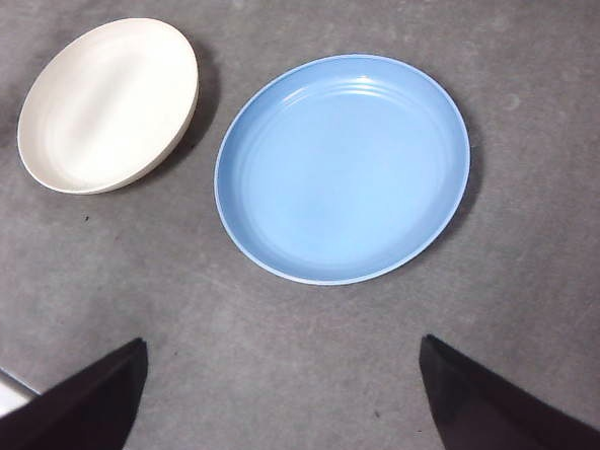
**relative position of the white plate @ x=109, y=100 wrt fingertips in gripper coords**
To touch the white plate @ x=109, y=100, the robot must shift its gripper 18.0 cm left, 3.6 cm up and 39.1 cm forward.

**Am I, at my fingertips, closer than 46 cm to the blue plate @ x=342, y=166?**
Yep.

